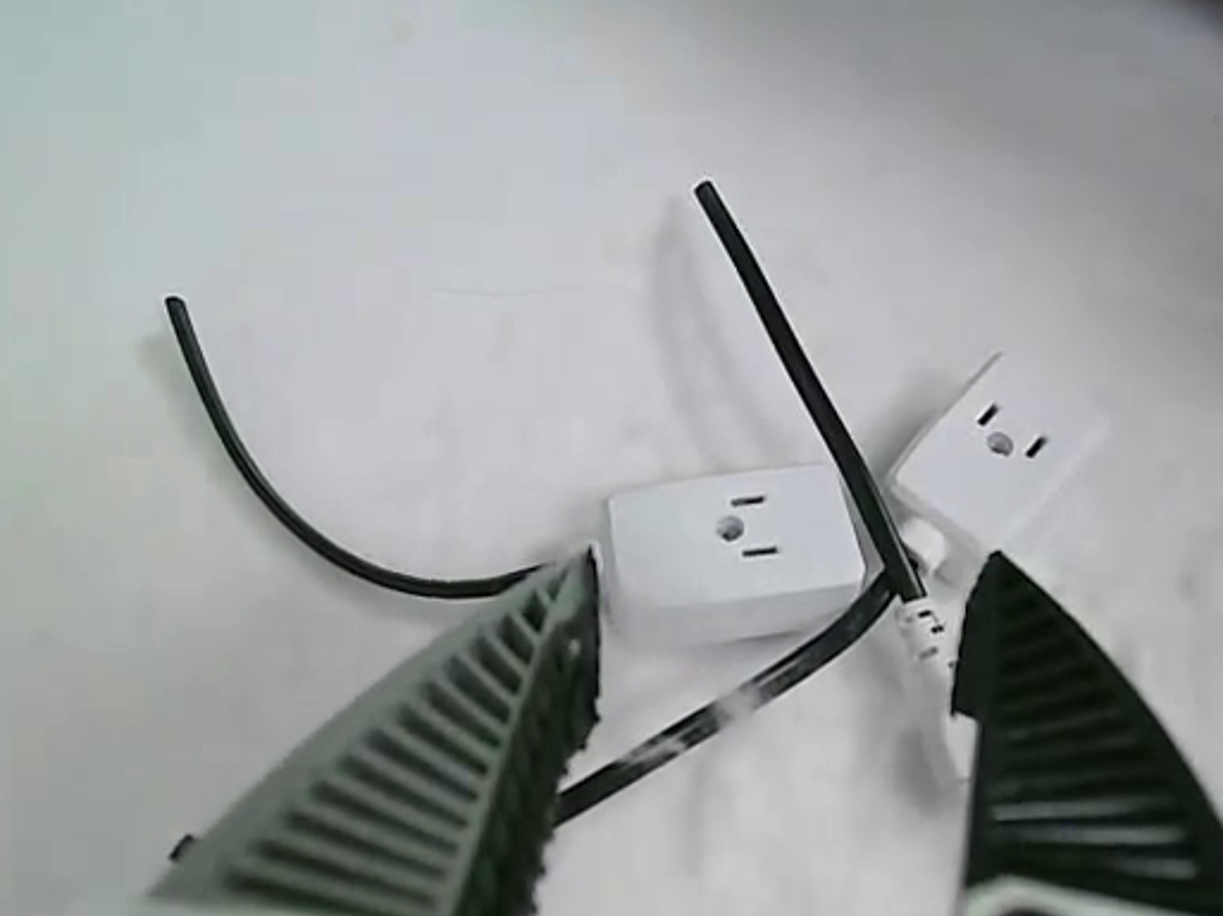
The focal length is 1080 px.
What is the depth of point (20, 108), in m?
0.270
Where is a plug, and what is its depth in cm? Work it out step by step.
Position in the image: (737, 554)
Opposite edges: (720, 475), (741, 638)
Apparent size = sqrt((741 - 720)^2 + (638 - 475)^2) = 164 px
True size: about 3.0 cm
Depth = focal length * true size / apparent size = 1080 * 3.0 / 164 = 19.8 cm
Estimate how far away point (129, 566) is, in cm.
20.3
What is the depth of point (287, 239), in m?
0.252
